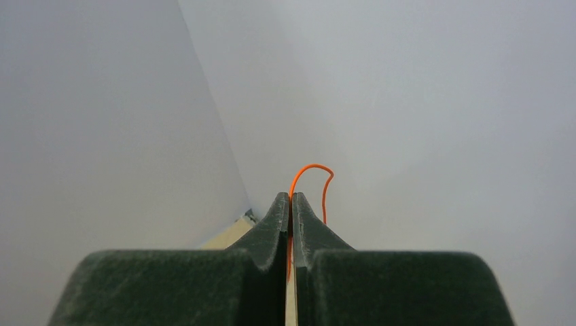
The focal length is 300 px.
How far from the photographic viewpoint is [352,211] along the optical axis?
486 millimetres

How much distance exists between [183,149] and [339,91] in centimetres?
46.7

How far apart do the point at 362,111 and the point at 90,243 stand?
64.9cm

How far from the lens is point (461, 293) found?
0.102ft

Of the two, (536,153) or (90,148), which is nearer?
(536,153)

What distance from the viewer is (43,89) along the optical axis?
0.499 meters

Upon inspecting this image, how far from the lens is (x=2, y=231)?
0.535 m

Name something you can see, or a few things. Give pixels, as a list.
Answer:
- orange cable [312,166]

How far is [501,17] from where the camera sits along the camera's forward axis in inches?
8.29

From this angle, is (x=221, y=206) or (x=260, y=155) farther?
(x=221, y=206)

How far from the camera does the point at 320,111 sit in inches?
16.51

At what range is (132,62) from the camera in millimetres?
570

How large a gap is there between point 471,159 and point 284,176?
0.391 meters

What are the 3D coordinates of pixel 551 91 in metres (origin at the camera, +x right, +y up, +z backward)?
(0.185, 0.055, -0.210)

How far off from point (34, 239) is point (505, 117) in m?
0.780

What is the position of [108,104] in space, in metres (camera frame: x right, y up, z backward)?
(-0.361, 0.124, -0.570)

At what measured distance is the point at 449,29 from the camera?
0.790 ft

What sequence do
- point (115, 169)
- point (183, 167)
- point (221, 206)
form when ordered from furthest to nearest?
point (221, 206), point (183, 167), point (115, 169)
